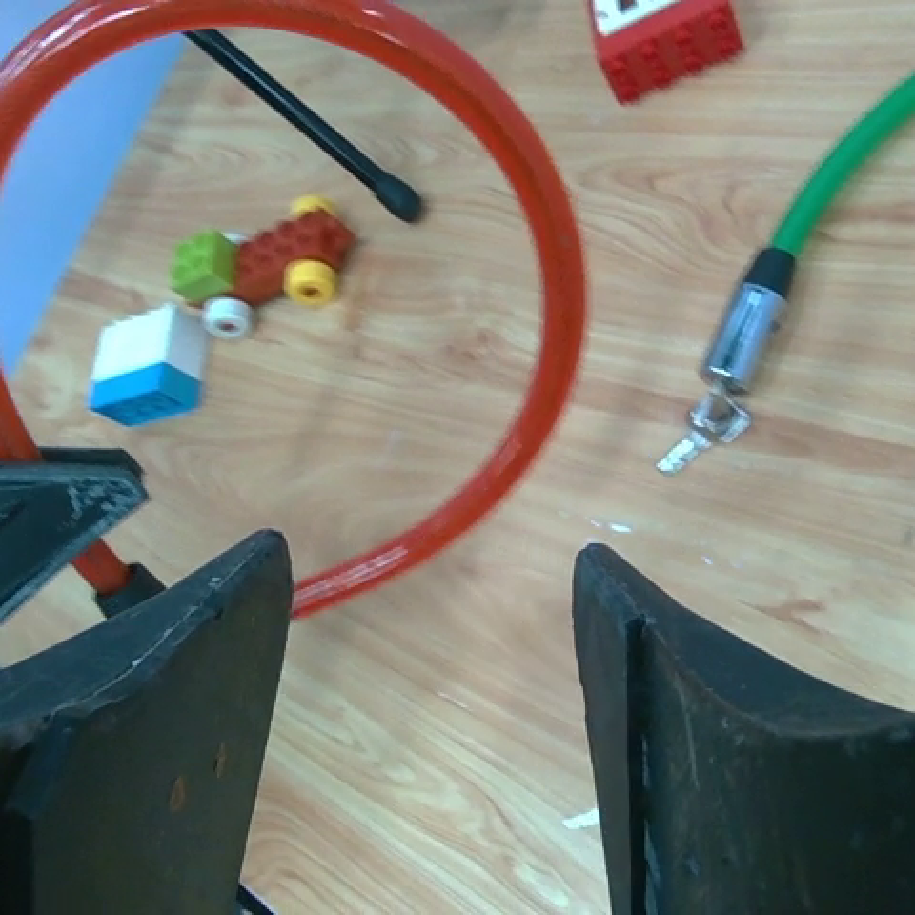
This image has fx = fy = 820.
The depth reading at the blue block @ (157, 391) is 19.0 inches.
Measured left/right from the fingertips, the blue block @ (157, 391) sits 6.9 inches left.
